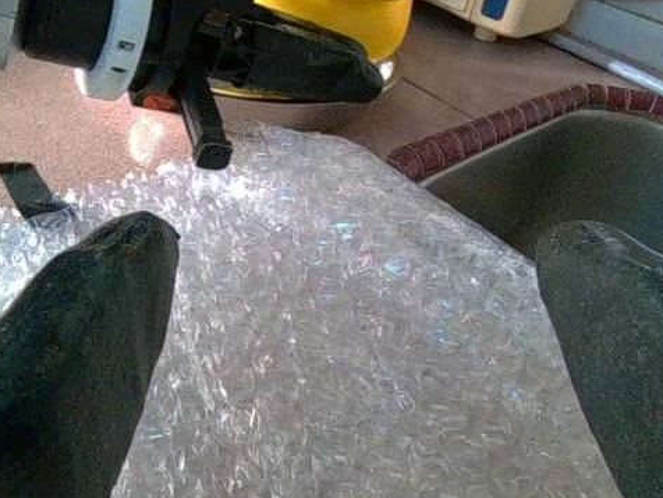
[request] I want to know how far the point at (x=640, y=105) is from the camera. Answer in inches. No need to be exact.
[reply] 17
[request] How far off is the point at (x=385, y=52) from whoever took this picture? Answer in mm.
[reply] 285
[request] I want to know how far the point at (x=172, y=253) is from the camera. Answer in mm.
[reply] 99
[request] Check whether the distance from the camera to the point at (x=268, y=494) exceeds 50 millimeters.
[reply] Yes.
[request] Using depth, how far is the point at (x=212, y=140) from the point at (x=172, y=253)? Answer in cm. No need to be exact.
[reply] 10
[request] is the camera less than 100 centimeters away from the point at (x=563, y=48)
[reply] Yes.
